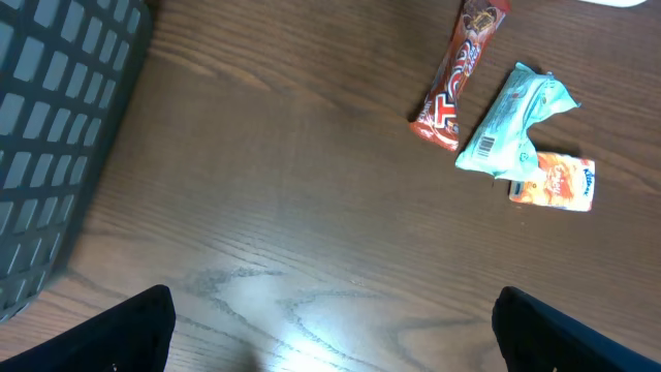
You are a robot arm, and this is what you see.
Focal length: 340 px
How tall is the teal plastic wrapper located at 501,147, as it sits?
0.050 meters.

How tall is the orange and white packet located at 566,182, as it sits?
0.030 meters.

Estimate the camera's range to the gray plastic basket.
0.241 meters.

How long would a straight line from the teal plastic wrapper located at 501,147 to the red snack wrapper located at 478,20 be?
0.133 meters.

